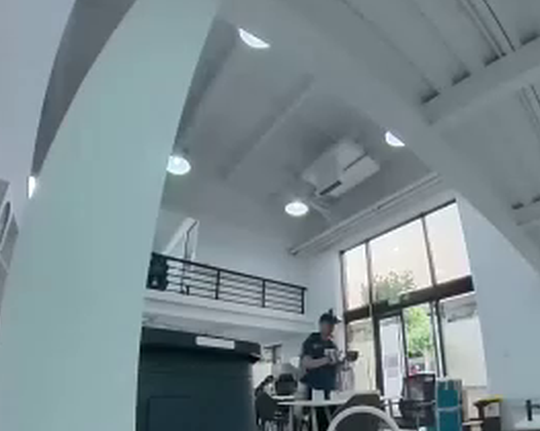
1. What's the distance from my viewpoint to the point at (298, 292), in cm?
That's 774.0cm.
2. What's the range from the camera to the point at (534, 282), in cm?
About 367.6cm.
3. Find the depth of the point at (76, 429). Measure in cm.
Roughly 33.9cm from the viewpoint.
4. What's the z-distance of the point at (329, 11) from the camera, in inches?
Somewhere near 58.8in.
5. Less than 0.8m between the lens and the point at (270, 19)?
no
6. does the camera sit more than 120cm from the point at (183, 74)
no
